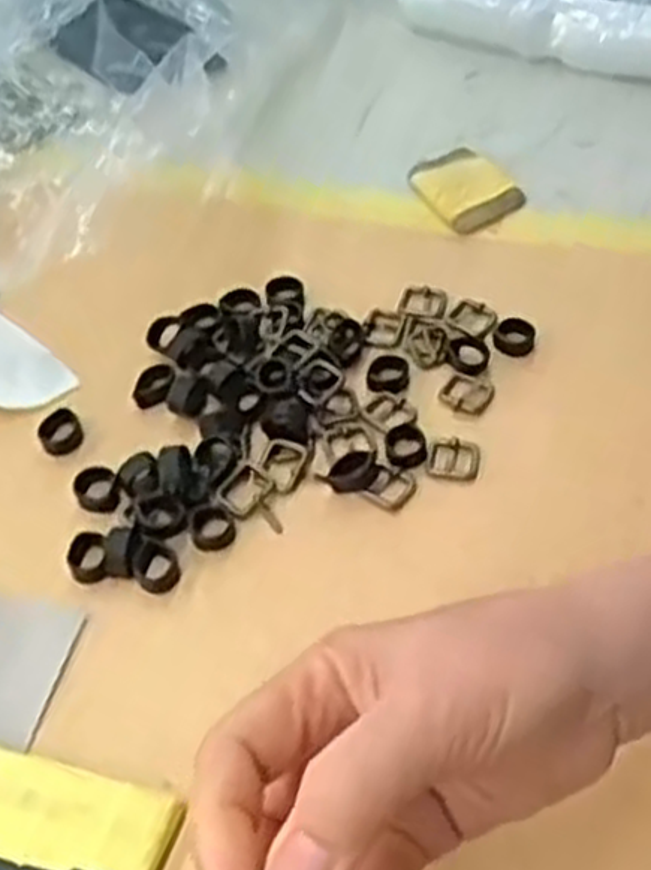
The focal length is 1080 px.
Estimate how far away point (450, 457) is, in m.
0.458
